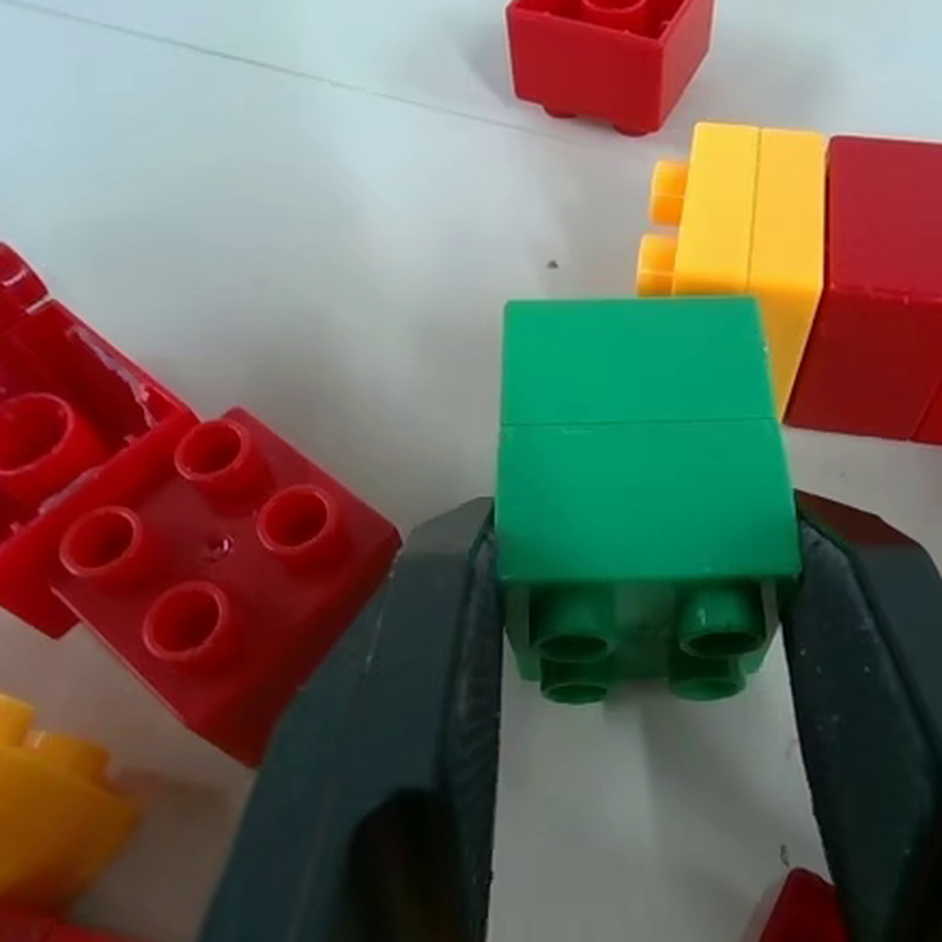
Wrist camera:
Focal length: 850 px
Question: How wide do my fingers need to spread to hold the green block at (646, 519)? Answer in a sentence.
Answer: The green block at (646, 519) is approximately 31 millimetres in width.

